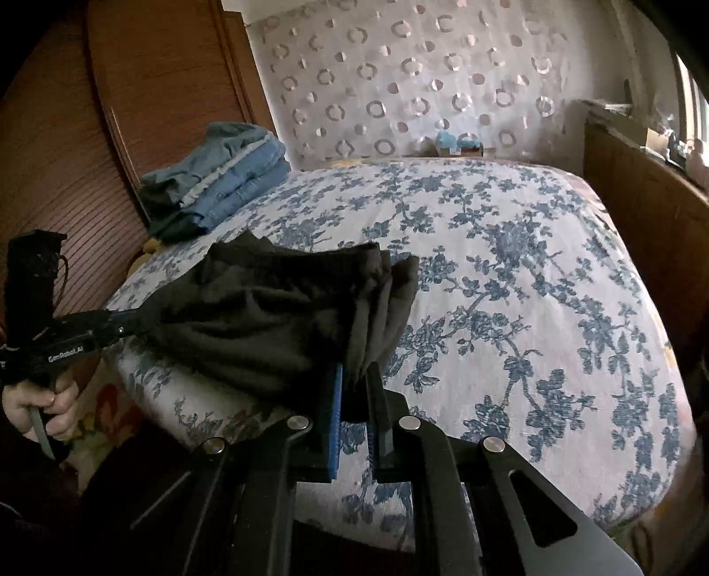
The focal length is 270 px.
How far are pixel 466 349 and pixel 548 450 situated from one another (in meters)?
0.080

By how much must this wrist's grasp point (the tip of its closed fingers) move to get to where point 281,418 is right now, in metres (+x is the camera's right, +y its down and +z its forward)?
(-0.043, 0.029, 0.023)

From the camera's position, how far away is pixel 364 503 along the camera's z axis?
0.362 ft

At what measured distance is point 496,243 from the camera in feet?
0.739

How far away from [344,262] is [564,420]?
0.546 ft

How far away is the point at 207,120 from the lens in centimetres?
83.7

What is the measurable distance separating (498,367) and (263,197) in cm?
46.1

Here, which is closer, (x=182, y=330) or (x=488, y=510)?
(x=488, y=510)

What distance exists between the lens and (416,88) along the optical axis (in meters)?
1.438

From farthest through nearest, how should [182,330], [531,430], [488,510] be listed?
1. [182,330]
2. [531,430]
3. [488,510]

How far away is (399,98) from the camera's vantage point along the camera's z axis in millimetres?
1533

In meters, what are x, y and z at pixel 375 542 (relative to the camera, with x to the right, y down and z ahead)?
(0.011, 0.113, 0.099)

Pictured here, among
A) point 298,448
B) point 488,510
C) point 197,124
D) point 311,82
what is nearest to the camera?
point 488,510

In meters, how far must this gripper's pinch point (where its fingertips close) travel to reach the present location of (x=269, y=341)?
0.062

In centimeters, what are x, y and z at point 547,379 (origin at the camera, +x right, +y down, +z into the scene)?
(11.4, 4.2, 12.9)

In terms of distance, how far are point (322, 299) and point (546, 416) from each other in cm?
15.0

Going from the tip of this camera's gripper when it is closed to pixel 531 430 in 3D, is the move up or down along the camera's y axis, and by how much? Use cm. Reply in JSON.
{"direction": "down", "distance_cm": 2.7}

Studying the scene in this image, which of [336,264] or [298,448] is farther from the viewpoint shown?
[336,264]

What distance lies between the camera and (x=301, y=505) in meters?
0.118

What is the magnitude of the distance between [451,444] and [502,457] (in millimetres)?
17

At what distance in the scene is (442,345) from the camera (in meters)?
0.165

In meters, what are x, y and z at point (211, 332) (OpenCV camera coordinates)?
(-0.098, 0.017, 0.176)

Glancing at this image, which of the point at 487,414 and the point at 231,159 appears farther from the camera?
the point at 231,159

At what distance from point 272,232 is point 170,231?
22.0cm

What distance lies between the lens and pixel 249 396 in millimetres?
167

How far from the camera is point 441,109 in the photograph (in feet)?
4.931

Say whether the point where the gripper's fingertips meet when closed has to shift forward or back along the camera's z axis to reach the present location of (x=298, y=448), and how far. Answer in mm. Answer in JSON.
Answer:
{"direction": "back", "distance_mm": 58}
